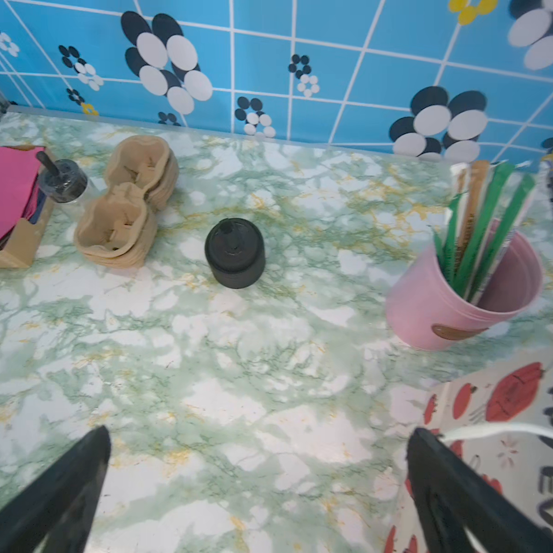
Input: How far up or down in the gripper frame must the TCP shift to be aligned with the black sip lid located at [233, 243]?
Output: Down: 8.2 cm.
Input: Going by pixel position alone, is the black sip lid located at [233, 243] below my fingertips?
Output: No.
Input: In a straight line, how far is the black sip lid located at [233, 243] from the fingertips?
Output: Approximately 36.1 cm.
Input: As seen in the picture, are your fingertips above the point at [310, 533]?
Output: Yes.
